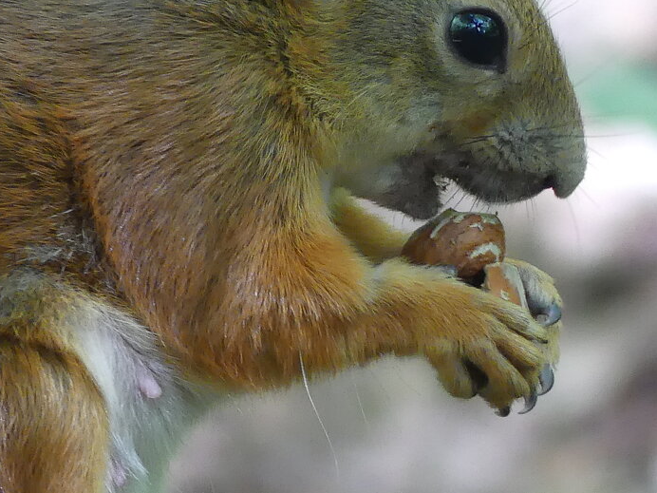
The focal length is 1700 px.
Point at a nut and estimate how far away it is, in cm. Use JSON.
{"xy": [459, 242], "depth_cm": 24.7}
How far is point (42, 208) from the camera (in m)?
0.231
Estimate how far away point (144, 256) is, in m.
0.233
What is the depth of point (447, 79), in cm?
24.3
